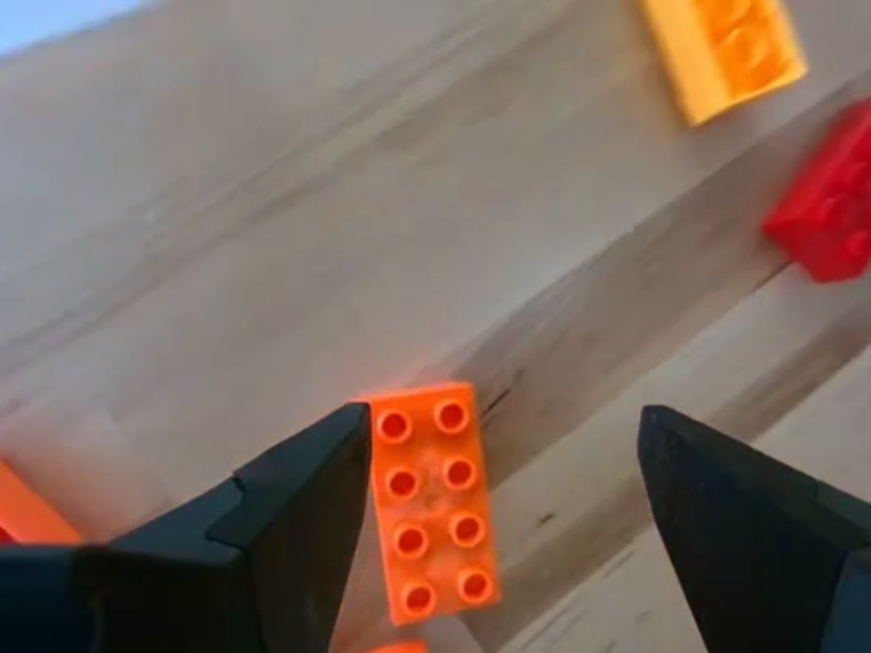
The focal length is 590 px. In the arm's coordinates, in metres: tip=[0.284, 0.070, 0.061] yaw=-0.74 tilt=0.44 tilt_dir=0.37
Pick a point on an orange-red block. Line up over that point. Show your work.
Orange-red block: at (429, 479)
Where the gripper would land: (463, 411)
Gap right in the image ≈ -0.008 m
Gap up in the image ≈ -0.019 m
Image right, in the arm's axes = (cos(yaw), sin(yaw)) = (cos(-0.74), sin(-0.74)) = (0.738, -0.674)
Image up, in the arm's axes = (-sin(yaw), cos(yaw)) = (0.674, 0.738)
Move = gap right × image right + gap up × image up = -0.008 × (0.738, -0.674) + (-0.019) × (0.674, 0.738) = (-0.019, -0.009) m
Goal = tip + move = (0.284, 0.070) + (-0.019, -0.009) = (0.265, 0.061) m
Length of the move = √((-0.019)² + (-0.009)²) = 0.021 m
Lined up before moving (within 0.02 m)? 0.021 ≥ 0.02, so no
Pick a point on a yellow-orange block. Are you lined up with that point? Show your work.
Yellow-orange block: at (726, 38)
Where the gripper would land: (463, 411)
Gap right in the image ≈ 0.088 m
Gap up in the image ≈ 0.116 m
Image right, in the arm's axes = (cos(yaw), sin(yaw)) = (cos(-0.74), sin(-0.74)) = (0.738, -0.674)
Image up, in the arm's axes = (-sin(yaw), cos(yaw)) = (0.674, 0.738)
Move = gap right × image right + gap up × image up = 0.088 × (0.738, -0.674) + 0.116 × (0.674, 0.738) = (0.143, 0.026) m
Goal = tip + move = (0.284, 0.070) + (0.143, 0.026) = (0.427, 0.096) m
Length of the move = √(0.143² + 0.026²) = 0.145 m
Lined up (within 0.02 m)? 0.145 ≥ 0.02, so no
